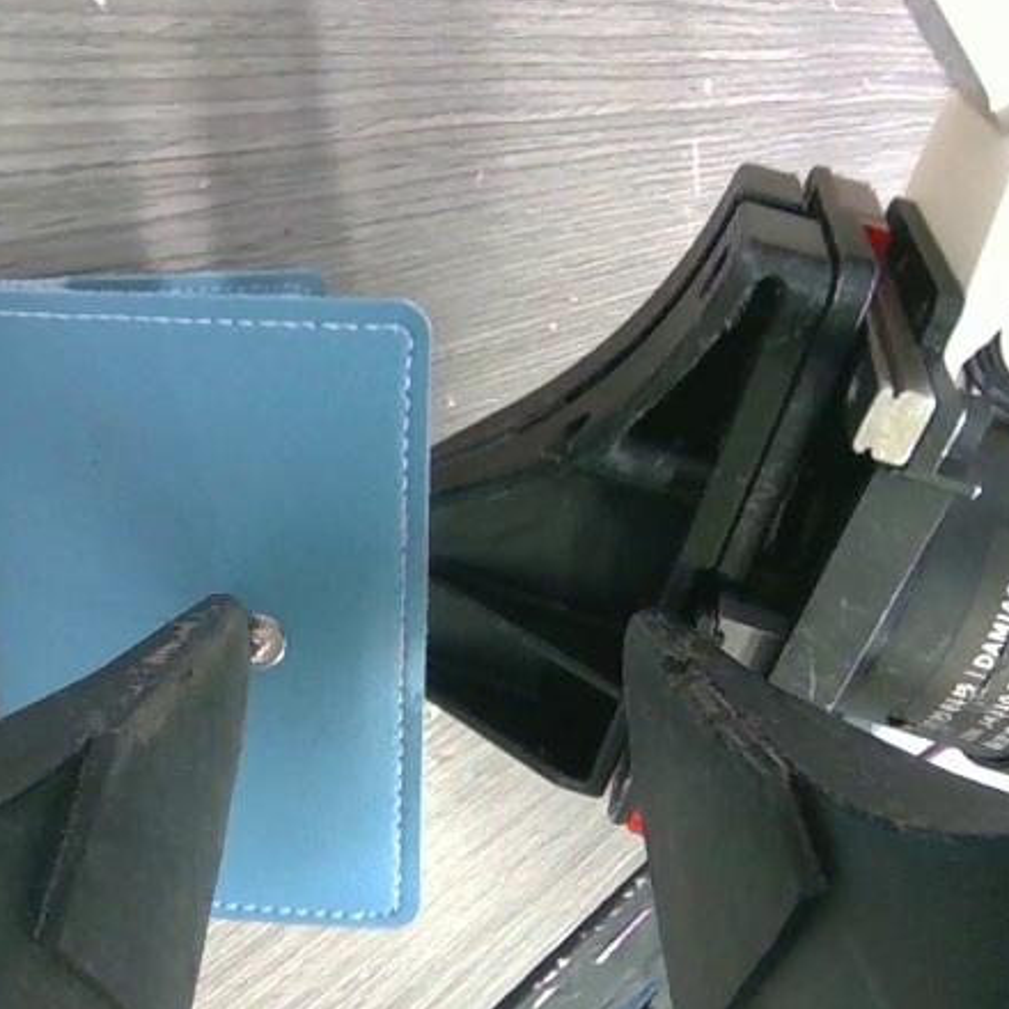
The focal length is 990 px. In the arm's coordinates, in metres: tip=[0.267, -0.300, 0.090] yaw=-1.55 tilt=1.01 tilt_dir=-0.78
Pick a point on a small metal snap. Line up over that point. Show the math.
Small metal snap: pixel (267, 636)
Spot straight below the gripper: (409, 617)
Error right in the image ≈ -0.015 m
Error up in the image ≈ -0.003 m
Image right, in the arm's axes = (cos(yaw), sin(yaw)) = (cos(-1.55), sin(-1.55)) = (0.021, -1.000)
Image up, in the arm's axes = (-sin(yaw), cos(yaw)) = (1.000, 0.021)
Move = error right × image right + error up × image up = -0.015 × (0.021, -1.000) + (-0.003) × (1.000, 0.021) = (-0.003, 0.015) m
New position = tip + move = (0.267, -0.300) + (-0.003, 0.015) = (0.264, -0.285) m
Length of the move = √((-0.003)² + 0.015²) = 0.015 m
Lined up before the move (within 0.02 m)? 0.015 < 0.02, so yes
